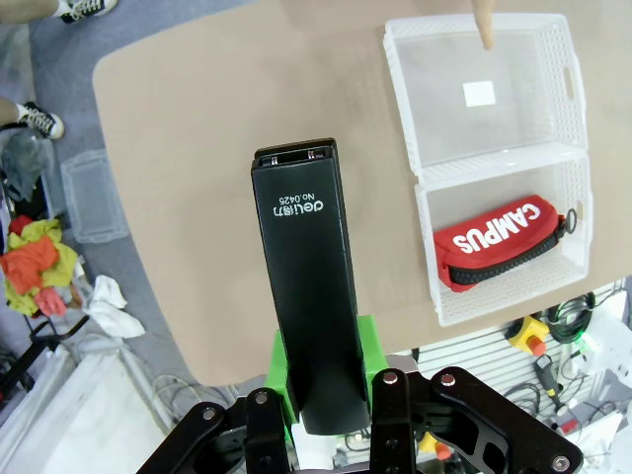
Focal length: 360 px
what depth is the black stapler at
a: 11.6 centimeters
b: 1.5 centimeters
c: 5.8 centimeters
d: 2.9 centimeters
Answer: a
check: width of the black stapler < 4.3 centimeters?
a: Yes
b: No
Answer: a
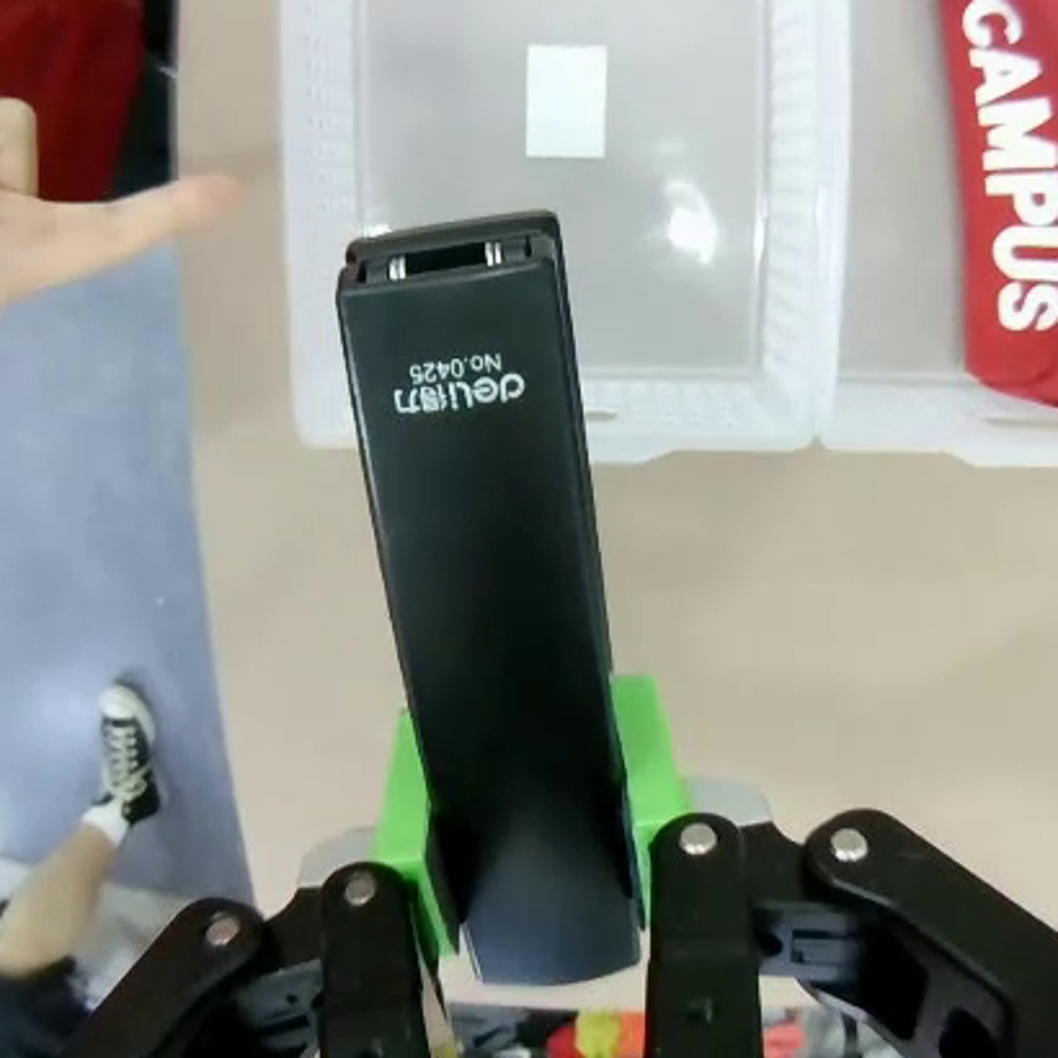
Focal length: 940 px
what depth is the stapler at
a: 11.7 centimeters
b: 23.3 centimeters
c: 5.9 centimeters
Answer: a
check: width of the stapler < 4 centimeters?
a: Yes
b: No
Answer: a
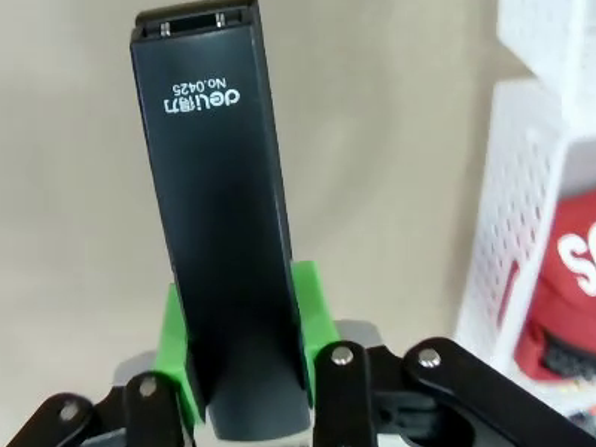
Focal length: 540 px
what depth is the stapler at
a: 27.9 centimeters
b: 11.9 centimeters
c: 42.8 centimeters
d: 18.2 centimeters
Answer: b
